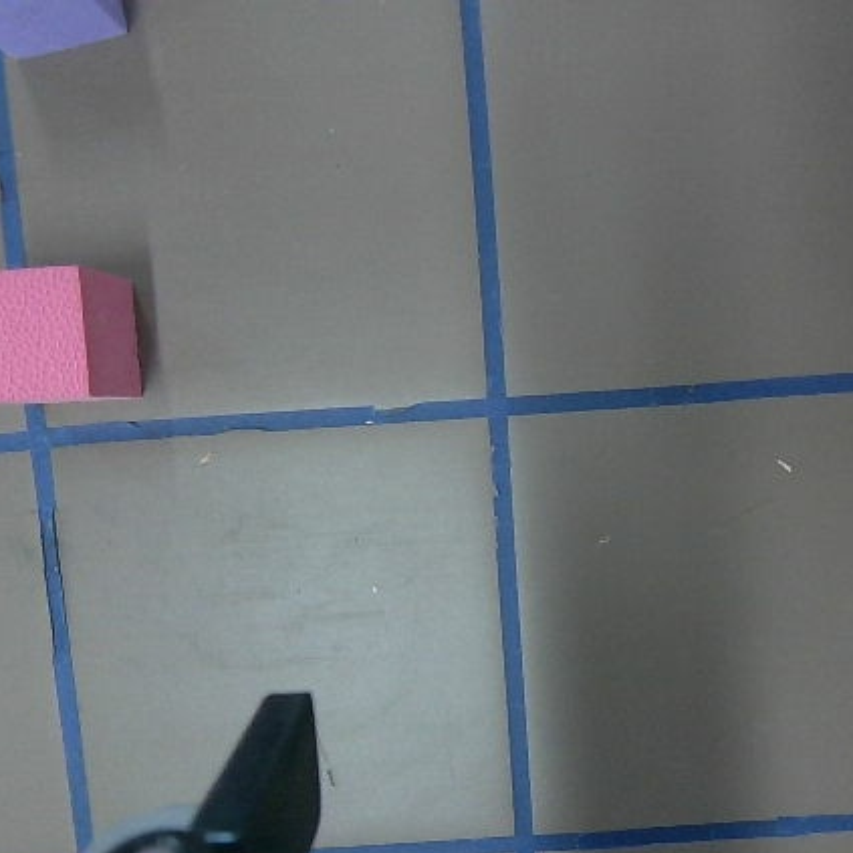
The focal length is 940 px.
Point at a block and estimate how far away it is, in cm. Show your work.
Location: (45, 333)
Edges: (40, 269), (49, 402)
Apparent size = sqrt((49 - 40)^2 + (402 - 269)^2) = 133 px
Actual size ≈ 5.9 cm
Depth = focal length * actual size / apparent size = 940 * 5.9 / 133 = 41.7 cm
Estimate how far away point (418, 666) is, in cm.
50.0
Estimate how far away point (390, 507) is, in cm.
49.1
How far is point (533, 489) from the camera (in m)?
0.489
